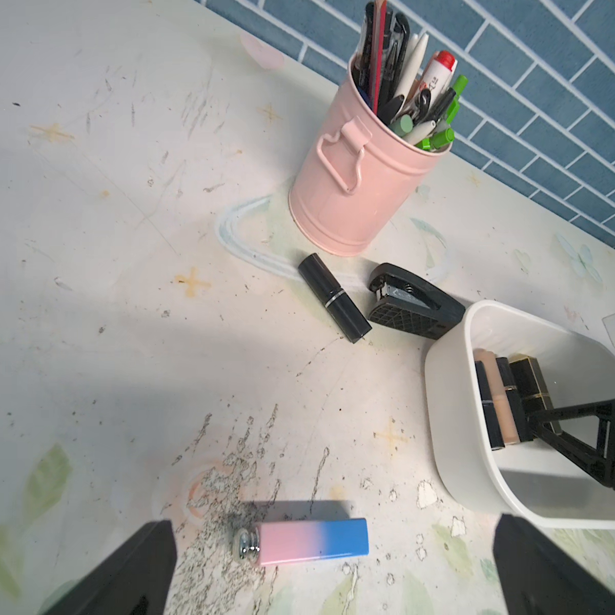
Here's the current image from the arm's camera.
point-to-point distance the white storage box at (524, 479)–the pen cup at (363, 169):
11.6 inches.
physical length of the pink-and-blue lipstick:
3.2 inches.
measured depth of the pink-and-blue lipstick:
7.6 inches.
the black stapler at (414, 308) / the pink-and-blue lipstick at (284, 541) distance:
7.6 inches.
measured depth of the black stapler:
11.8 inches.
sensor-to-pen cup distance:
9.8 inches.
